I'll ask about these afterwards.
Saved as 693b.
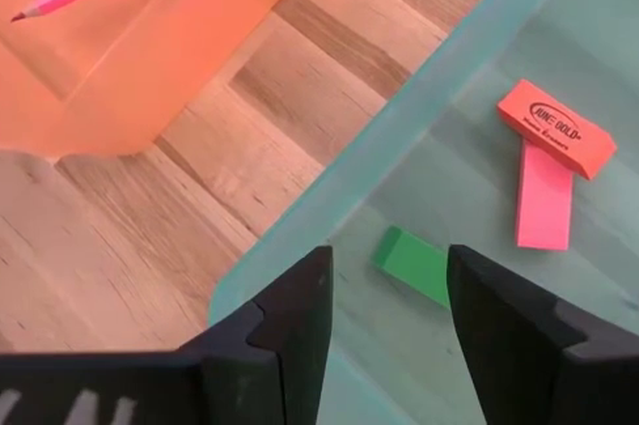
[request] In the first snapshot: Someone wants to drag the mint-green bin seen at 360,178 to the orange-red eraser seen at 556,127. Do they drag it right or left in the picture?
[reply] Right.
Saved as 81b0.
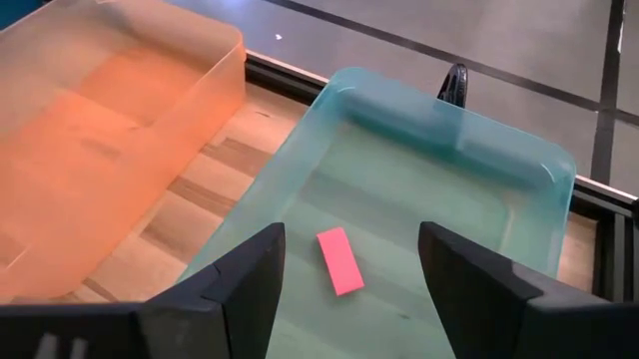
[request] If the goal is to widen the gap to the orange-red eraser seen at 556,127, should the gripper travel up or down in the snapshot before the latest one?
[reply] Down.
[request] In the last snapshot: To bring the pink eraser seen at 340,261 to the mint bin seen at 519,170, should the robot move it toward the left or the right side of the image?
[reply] Right.
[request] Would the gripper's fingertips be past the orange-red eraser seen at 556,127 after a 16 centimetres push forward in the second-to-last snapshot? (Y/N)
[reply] Y.
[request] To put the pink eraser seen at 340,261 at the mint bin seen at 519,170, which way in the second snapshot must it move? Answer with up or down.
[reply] Up.
